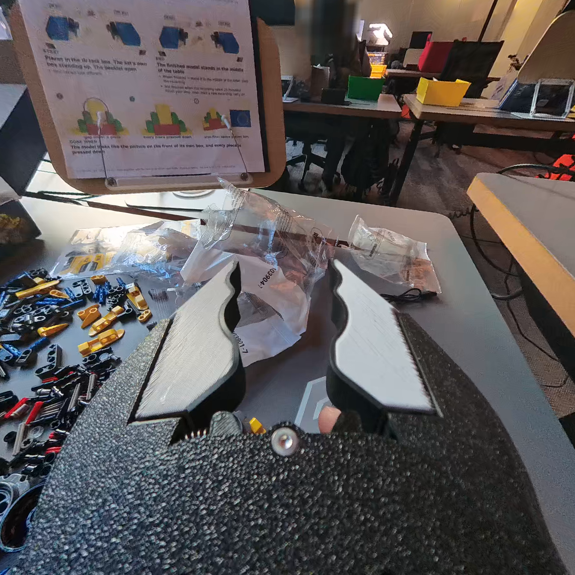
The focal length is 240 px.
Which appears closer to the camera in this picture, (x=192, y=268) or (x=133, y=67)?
(x=192, y=268)

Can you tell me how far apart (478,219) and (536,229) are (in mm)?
2107

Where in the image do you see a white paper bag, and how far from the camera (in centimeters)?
(274,314), 27.5 centimeters

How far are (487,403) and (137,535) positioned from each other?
0.08 m

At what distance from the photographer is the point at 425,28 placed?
3.87m

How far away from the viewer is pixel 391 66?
381.6cm

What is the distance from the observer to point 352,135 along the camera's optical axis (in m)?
1.37

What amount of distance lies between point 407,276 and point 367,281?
0.168ft

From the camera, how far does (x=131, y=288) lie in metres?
0.29

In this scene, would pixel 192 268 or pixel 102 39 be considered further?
pixel 102 39

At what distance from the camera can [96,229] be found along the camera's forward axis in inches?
15.49

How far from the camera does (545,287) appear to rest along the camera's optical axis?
0.807 ft

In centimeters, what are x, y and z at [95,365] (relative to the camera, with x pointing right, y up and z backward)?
(-17.4, -7.1, -21.9)

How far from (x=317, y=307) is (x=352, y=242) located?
13.8 cm

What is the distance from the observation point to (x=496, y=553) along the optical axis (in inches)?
1.50

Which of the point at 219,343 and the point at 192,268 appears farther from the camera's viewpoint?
the point at 192,268

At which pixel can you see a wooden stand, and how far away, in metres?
(272, 114), 0.390 metres

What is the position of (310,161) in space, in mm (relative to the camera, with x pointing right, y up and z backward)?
(214, 1195, -2284)

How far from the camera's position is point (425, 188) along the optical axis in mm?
2319
